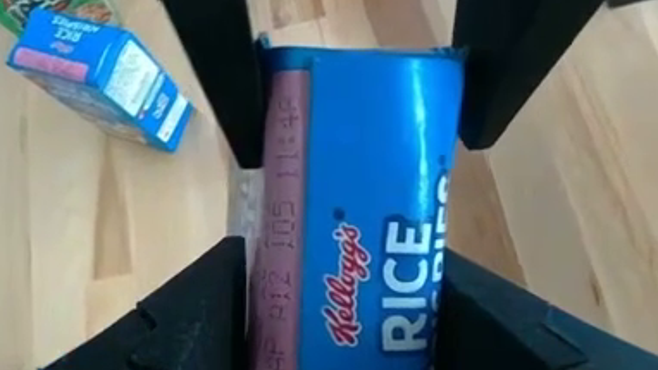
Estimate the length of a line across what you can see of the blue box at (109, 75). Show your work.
Physical span ≈ 13.1 cm
Endpoints: (28, 23), (184, 125)
Apparent span = √((184 − 28)² + (125 − 23)²) = 186 px
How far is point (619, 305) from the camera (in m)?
0.352
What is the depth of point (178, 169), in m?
0.436
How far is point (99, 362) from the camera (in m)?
0.061
